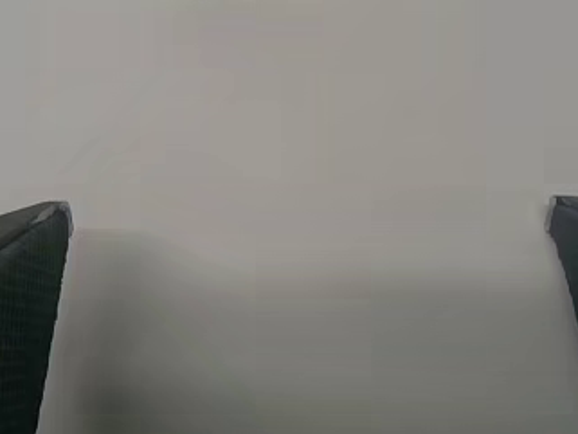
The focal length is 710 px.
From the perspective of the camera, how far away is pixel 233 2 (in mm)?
134

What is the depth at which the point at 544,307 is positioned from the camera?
3.94 inches

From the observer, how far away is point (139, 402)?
0.302 feet

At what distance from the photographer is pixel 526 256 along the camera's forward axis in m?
0.10

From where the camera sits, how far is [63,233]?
0.09 m

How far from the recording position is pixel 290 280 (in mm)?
101

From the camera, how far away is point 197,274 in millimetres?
101

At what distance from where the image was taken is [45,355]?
8.8 centimetres

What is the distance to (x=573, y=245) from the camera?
0.09m
